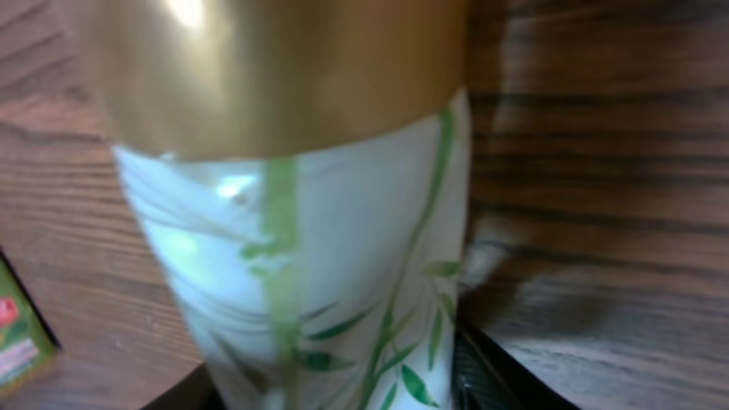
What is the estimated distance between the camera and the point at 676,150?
6.2 cm

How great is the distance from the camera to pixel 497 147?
73 millimetres

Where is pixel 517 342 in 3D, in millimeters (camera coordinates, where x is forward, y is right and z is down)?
(92, 39, 35)

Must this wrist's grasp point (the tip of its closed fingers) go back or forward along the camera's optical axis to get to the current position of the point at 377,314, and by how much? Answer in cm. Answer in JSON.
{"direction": "back", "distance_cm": 3.0}

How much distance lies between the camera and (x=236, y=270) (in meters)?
0.06

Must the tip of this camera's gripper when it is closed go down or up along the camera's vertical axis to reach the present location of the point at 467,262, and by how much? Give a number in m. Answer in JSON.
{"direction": "up", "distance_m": 0.021}

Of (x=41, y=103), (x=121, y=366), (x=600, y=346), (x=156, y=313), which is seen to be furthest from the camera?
(x=121, y=366)

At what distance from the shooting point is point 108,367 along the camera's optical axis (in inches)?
7.83

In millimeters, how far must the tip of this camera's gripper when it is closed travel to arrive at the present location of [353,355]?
32

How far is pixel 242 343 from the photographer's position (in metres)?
0.06

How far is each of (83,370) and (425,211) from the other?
0.25m

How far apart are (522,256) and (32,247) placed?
206mm

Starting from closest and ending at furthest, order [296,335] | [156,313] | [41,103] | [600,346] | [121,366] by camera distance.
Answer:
[296,335] < [600,346] < [41,103] < [156,313] < [121,366]

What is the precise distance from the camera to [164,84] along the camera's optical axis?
0.07 m

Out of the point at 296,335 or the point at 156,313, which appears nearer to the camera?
the point at 296,335

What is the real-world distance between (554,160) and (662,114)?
17 mm

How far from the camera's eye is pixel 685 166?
6.3 cm

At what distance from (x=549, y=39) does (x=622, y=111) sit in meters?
0.02

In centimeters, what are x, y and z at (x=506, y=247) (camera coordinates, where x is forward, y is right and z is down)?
(8.2, 3.2, 1.0)

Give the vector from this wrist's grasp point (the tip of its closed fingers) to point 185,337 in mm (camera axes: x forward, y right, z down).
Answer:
(59, -73, 21)

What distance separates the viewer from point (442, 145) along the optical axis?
0.07 meters

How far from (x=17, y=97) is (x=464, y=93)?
0.475ft

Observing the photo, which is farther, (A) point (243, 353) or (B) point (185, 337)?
(B) point (185, 337)

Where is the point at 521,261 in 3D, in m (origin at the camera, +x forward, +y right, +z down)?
(0.082, 0.035, 0.013)

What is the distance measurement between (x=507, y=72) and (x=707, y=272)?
2.10 inches

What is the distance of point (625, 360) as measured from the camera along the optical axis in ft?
0.27

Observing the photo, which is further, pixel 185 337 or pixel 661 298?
pixel 185 337
